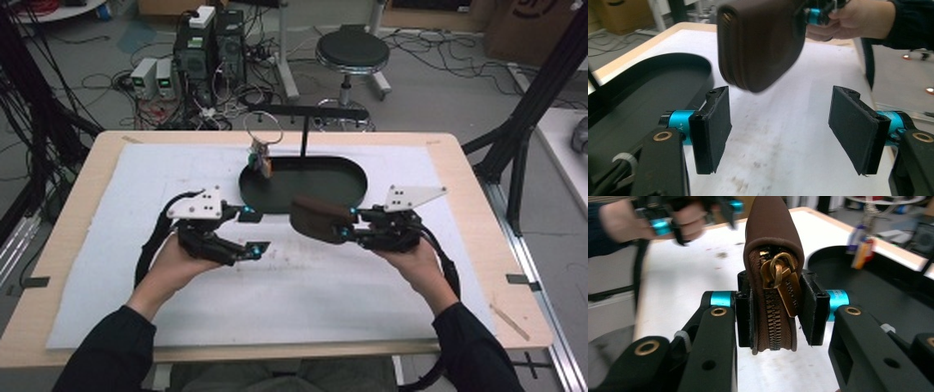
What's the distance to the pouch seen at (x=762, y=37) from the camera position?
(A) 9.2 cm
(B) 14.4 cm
(B)
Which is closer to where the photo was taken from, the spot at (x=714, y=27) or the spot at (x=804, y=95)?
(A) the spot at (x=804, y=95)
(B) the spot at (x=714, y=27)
(A)
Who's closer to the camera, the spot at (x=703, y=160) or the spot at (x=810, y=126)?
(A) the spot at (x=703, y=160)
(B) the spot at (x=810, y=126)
(A)
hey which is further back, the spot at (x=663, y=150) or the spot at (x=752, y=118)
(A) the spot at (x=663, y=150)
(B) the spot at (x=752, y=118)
(B)
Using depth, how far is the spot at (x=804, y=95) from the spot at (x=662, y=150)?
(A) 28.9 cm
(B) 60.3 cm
(A)
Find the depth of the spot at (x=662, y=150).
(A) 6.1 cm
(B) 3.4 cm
(A)
